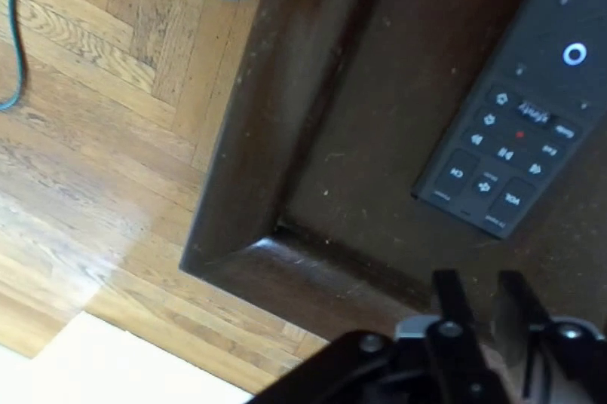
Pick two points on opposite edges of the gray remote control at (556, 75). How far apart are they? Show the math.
True size ≈ 4.4 cm
Edge pixels: (507, 36), (603, 113)
Apparent size = sqrt((603 - 507)^2 + (113 - 36)^2) = 123 px
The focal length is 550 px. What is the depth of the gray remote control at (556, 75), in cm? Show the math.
Distance = focal length * true size / apparent size = 550 * 4.4 / 123 = 19.7 cm
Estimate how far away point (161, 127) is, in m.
1.066
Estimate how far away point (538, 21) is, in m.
0.180
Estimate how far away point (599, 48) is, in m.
0.181
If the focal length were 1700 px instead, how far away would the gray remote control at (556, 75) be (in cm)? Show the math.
Distance = focal length * true size / apparent size = 1700 * 4.4 / 123 = 60.8 cm
